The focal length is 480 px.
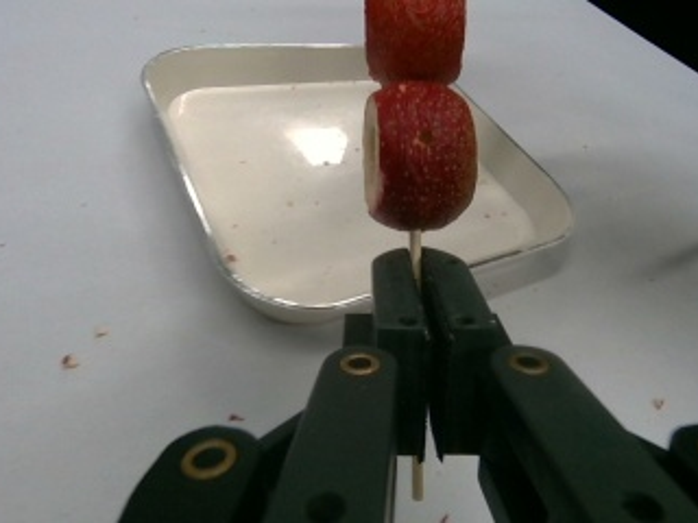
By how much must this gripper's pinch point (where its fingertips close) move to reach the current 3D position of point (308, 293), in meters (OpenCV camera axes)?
(-0.027, 0.003, 0.046)

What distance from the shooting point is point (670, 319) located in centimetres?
19.3

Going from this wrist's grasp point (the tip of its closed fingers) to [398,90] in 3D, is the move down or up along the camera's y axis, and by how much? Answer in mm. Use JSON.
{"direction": "up", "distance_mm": 37}

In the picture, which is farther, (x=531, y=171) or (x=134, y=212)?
(x=531, y=171)

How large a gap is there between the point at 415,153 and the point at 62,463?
4.27 inches

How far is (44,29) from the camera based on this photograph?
23.0 cm

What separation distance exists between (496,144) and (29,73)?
0.211 metres

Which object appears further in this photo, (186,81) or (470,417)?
(186,81)

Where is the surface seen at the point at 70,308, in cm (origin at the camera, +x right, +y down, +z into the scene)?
(-8.1, 1.4, 14.0)

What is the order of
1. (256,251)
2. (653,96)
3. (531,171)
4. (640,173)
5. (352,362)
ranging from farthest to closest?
(653,96) > (640,173) > (531,171) > (256,251) > (352,362)

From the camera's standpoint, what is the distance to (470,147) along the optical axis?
0.080 metres

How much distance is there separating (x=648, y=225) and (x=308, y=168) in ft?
0.577

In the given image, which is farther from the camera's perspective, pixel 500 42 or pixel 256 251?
pixel 500 42

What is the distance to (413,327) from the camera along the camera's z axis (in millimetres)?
74

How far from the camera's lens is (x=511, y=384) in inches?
2.44

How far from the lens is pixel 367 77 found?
10.26 inches

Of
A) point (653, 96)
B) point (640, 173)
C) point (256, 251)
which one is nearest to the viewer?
point (256, 251)

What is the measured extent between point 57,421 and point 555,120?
29.3cm

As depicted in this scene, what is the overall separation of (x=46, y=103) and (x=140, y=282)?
0.336 ft

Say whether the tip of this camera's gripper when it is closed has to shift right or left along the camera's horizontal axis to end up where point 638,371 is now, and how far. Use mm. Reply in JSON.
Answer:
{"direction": "right", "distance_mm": 93}

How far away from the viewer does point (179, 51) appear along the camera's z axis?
0.684ft

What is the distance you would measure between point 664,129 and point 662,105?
0.043 metres

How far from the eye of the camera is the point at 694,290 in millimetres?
209

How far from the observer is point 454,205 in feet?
0.271

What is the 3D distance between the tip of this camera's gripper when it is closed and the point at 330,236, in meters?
0.070

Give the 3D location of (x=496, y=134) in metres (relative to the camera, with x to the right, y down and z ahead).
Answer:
(0.071, -0.062, 0.227)

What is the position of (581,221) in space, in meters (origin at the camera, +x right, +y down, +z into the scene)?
(0.113, -0.020, 0.225)
